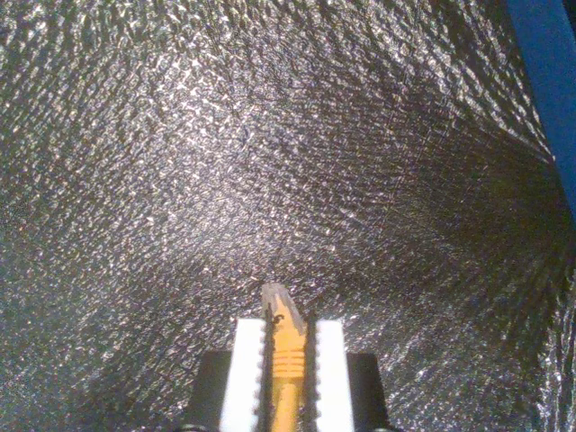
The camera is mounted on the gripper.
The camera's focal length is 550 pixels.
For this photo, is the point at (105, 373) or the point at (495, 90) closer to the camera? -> the point at (105, 373)
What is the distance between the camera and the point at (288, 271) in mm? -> 331 millimetres
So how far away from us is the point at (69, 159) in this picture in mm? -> 329 millimetres
